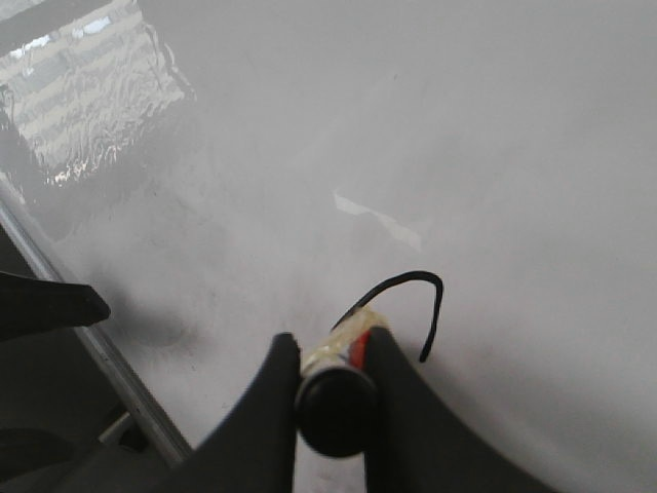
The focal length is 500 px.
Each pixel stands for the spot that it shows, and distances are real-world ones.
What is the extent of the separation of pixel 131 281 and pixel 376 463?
22.8cm

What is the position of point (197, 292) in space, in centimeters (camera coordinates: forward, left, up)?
(25.7, 6.9, -2.9)

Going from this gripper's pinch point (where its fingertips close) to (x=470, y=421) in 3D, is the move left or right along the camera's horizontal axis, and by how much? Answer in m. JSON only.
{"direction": "right", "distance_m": 0.050}

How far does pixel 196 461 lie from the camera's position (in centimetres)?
6.7

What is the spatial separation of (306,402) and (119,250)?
0.24m

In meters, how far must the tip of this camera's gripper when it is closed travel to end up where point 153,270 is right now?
0.19

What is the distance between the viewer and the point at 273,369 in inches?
3.70

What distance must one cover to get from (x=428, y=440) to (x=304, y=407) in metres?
0.03

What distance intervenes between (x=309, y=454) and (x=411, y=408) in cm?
15.9

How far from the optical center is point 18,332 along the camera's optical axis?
0.20 metres

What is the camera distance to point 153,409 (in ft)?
0.83

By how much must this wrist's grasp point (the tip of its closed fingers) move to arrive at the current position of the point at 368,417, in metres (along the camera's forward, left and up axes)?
(-0.027, -0.006, -0.001)

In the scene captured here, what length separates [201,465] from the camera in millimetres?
66

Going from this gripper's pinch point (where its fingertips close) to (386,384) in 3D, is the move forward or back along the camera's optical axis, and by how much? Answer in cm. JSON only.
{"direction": "back", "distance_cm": 3.0}

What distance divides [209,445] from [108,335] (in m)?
0.24

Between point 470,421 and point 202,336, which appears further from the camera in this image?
point 202,336

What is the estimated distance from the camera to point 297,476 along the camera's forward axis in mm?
89

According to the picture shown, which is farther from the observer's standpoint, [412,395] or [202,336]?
[202,336]

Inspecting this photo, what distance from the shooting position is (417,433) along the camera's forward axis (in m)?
0.07

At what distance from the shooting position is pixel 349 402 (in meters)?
0.09

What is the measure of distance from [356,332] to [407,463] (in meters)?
0.05

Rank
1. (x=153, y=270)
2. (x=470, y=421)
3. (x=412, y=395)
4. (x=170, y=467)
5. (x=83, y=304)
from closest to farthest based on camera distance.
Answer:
(x=412, y=395) → (x=470, y=421) → (x=83, y=304) → (x=170, y=467) → (x=153, y=270)

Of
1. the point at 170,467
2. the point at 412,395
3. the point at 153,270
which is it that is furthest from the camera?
the point at 153,270

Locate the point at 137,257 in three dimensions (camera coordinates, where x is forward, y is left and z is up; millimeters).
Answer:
(288, 112, -12)

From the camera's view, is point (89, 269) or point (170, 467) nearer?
point (170, 467)

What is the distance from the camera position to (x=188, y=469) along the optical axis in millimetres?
65

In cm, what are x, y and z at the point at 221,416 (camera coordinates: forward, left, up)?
(23.6, 5.2, -8.4)
